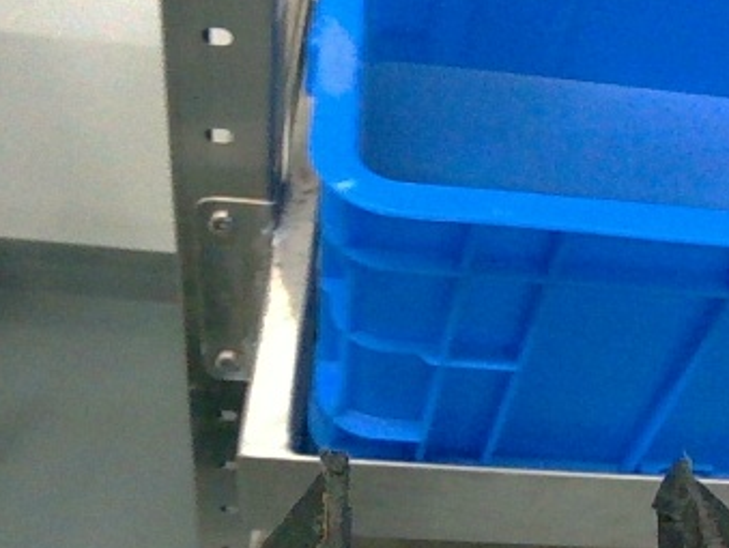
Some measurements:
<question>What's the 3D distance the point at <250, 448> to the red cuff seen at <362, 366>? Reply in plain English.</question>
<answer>This photo doesn't show any red cuff.</answer>
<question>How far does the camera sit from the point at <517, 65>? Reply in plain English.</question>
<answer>I'd say 22.3 inches.</answer>
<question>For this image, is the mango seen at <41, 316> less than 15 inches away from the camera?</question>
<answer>I can't spot any mango.</answer>
